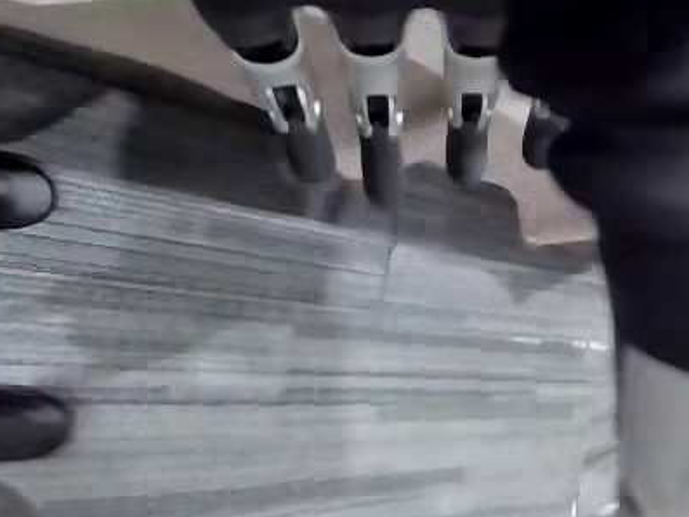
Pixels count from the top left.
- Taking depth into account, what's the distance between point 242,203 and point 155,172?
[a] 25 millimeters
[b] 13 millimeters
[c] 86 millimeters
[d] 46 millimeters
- c
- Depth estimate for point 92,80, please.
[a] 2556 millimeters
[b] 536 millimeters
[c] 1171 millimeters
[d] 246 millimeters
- b
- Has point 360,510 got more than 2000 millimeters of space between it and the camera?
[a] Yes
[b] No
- b
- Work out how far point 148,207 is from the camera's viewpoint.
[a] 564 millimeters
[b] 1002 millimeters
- a
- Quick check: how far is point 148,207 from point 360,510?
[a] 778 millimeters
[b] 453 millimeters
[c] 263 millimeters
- b
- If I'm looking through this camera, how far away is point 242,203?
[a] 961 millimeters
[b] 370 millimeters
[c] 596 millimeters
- c
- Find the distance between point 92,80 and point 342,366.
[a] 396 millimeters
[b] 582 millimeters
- a
